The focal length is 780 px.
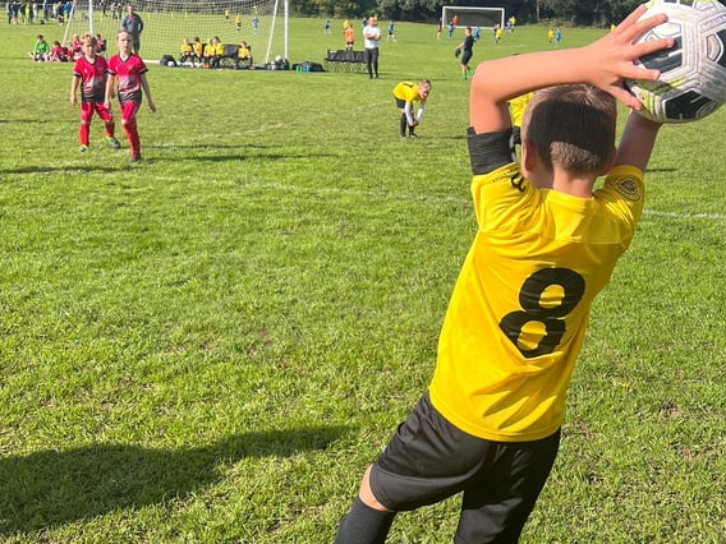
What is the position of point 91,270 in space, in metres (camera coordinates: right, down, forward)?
(-2.43, -0.02, 7.12)

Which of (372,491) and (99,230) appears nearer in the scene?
(372,491)

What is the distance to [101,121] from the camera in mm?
16497

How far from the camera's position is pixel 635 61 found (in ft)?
5.75

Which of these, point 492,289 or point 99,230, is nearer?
point 492,289

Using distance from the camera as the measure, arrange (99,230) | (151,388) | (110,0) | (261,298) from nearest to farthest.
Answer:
(151,388), (261,298), (99,230), (110,0)

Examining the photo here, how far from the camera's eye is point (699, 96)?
194 centimetres

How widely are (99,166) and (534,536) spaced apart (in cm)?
989

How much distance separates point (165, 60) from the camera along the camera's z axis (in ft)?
103

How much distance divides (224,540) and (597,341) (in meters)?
3.26

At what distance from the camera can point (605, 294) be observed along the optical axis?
6.61 meters

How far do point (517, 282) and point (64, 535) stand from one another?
8.35ft

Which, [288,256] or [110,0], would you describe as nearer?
[288,256]

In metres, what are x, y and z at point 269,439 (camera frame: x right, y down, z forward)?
(-0.52, 0.93, 4.35)

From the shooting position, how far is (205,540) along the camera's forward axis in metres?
3.51

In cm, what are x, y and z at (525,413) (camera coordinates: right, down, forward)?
(47, 41, 223)

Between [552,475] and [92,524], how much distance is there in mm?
2244

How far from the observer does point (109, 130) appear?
13.2 m

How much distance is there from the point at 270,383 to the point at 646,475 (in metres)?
2.34

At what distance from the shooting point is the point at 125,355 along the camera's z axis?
17.6 ft

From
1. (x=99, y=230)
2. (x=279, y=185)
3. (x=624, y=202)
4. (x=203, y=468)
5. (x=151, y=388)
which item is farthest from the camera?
(x=279, y=185)

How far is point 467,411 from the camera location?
7.34ft

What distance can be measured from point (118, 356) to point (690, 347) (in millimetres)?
4049
